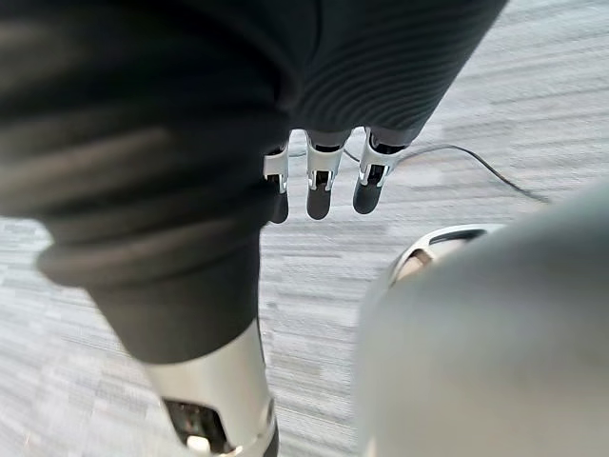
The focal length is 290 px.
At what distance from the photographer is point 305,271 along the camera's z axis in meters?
0.695

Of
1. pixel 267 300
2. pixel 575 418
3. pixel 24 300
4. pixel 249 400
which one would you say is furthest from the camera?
pixel 24 300

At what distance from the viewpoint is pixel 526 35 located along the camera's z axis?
594mm

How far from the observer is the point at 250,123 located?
50 mm

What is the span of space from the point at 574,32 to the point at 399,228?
1.709 ft

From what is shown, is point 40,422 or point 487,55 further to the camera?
point 40,422

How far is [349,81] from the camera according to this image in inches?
2.87

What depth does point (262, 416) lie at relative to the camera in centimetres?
7.3

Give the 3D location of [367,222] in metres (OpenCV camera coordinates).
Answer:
(0.162, -0.040, 0.656)

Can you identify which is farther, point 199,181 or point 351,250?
point 351,250

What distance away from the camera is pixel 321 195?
0.188 meters

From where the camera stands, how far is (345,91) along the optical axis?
0.253 ft

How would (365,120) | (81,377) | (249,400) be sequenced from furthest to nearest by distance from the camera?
1. (81,377)
2. (365,120)
3. (249,400)

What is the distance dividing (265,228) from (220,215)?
722 millimetres

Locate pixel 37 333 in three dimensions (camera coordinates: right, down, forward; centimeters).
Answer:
(-102.8, 37.2, 113.0)

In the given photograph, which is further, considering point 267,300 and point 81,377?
point 81,377

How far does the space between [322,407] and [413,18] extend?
686 millimetres

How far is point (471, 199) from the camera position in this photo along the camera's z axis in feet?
1.892

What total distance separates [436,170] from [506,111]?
0.173 meters

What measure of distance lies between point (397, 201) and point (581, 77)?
1.336ft

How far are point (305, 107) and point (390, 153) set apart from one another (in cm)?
7.2

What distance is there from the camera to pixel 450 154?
61.3cm

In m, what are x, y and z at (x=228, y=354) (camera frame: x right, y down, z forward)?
(-0.014, 0.024, 0.061)
